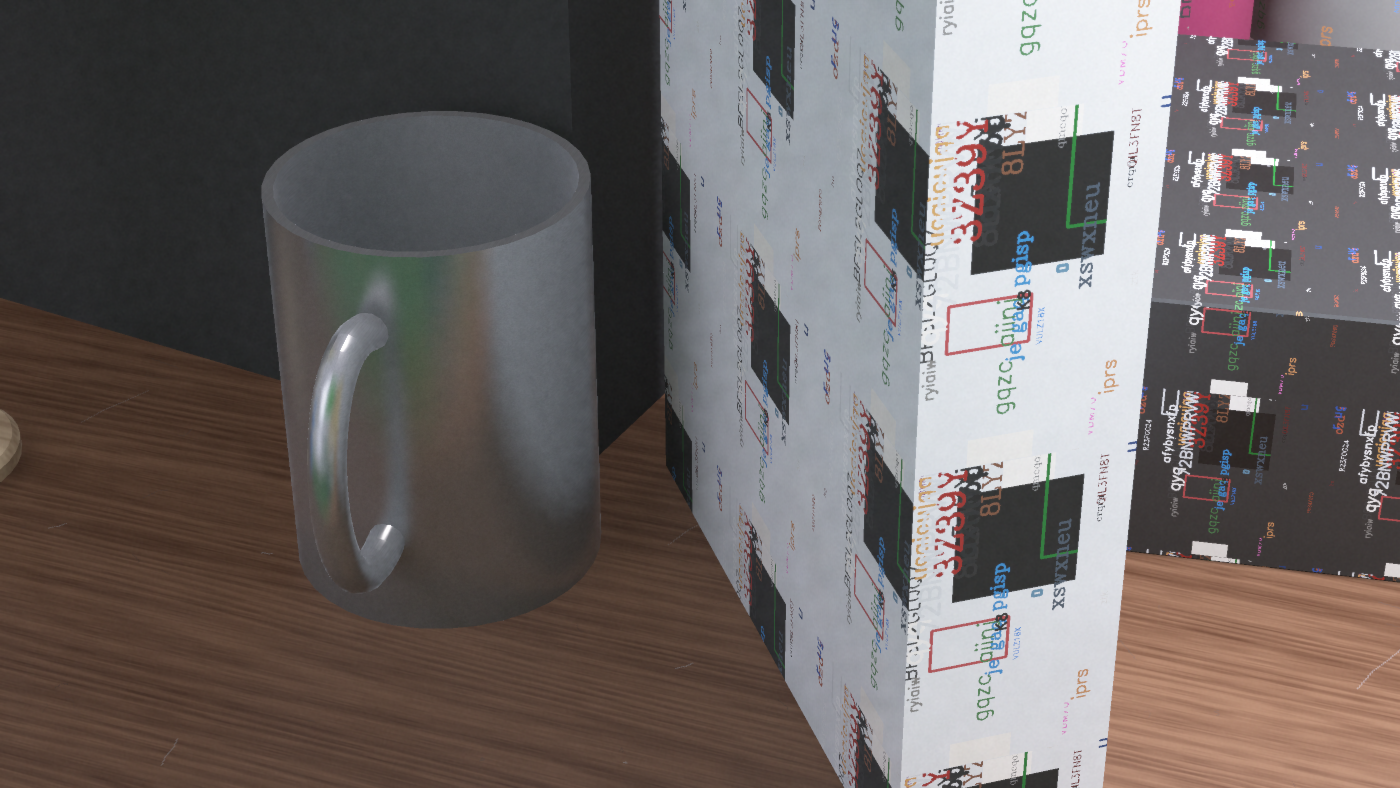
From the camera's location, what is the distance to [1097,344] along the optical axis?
539 mm

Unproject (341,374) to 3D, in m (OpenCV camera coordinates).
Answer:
(-0.087, -0.005, 0.621)

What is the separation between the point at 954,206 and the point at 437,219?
0.791 ft

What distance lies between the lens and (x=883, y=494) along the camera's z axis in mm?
564

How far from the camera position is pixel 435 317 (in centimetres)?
63.8

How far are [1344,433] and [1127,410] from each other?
15.6 centimetres

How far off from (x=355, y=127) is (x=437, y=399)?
0.090 m

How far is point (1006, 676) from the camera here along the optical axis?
0.578 m

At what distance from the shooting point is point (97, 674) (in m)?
0.671

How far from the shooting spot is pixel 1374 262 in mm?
692

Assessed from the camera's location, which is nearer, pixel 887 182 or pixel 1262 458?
pixel 887 182

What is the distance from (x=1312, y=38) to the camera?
892 mm

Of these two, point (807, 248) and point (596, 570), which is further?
point (596, 570)

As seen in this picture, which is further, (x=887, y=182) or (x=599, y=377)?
(x=599, y=377)

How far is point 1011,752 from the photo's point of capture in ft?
1.938

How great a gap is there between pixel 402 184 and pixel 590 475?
9.7 centimetres

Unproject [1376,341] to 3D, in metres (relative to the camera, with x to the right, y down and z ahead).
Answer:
(0.177, -0.014, 0.667)
